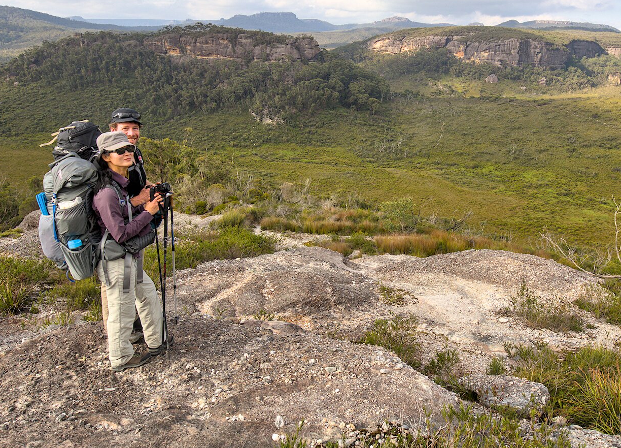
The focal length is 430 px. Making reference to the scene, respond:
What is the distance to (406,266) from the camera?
39.3 feet

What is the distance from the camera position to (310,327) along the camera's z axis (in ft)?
24.4

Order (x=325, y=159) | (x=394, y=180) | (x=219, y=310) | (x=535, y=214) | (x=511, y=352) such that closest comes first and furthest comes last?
(x=511, y=352)
(x=219, y=310)
(x=535, y=214)
(x=394, y=180)
(x=325, y=159)

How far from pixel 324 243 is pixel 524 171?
2127 inches

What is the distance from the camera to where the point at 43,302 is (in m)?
7.99

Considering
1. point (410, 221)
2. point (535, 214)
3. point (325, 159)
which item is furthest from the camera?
point (325, 159)

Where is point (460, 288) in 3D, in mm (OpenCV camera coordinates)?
(3760, 1570, 10381)

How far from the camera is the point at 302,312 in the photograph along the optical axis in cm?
788

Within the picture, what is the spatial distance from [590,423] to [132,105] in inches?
3406

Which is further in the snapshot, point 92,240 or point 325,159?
point 325,159

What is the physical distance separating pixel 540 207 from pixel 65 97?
81102 mm

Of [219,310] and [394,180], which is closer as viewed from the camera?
[219,310]

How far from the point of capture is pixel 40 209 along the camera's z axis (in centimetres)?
429

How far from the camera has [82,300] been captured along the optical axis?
784 centimetres

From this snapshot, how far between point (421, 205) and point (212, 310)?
3385cm

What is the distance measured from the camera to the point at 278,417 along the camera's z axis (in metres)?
3.94

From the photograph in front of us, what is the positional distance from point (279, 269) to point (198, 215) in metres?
8.94

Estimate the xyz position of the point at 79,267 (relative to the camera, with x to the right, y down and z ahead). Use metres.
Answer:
(-2.13, 0.39, 4.47)

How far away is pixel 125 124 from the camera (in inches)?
200

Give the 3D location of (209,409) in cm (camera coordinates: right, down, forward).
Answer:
(-85, 163, 417)

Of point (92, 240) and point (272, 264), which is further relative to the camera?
point (272, 264)

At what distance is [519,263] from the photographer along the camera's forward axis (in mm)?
11169

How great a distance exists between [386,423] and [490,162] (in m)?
65.8
